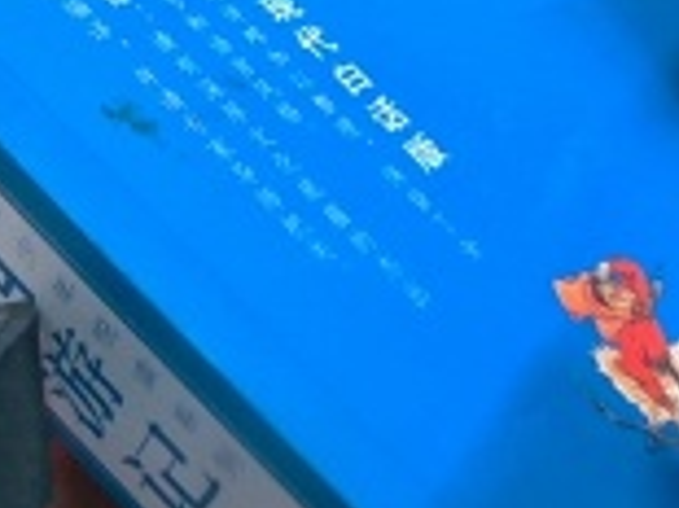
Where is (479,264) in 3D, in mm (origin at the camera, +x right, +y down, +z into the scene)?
(14, 1, 96)

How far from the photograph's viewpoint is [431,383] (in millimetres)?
86

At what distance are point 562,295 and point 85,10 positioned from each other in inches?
2.20

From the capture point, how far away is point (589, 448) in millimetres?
89

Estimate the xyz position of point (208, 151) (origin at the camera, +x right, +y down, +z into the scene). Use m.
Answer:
(-0.013, -0.010, 0.090)

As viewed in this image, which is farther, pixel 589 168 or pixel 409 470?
pixel 589 168

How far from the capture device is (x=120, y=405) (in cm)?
8.4

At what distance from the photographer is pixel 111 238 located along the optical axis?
8.0cm

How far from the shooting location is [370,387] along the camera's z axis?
0.082 meters

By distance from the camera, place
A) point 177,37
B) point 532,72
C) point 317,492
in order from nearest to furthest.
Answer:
1. point 317,492
2. point 177,37
3. point 532,72

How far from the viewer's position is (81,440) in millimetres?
89

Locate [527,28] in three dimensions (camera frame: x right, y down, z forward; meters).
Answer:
(0.024, -0.029, 0.126)

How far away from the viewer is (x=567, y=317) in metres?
0.097

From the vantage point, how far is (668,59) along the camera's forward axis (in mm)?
145

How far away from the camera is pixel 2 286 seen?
0.286ft

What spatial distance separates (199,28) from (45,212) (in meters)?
0.028

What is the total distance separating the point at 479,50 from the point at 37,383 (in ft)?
0.216

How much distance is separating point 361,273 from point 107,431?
0.028m

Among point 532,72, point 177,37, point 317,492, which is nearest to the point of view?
point 317,492

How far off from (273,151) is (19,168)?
2.5cm

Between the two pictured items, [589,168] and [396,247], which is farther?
[589,168]

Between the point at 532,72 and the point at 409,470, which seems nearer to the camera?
the point at 409,470
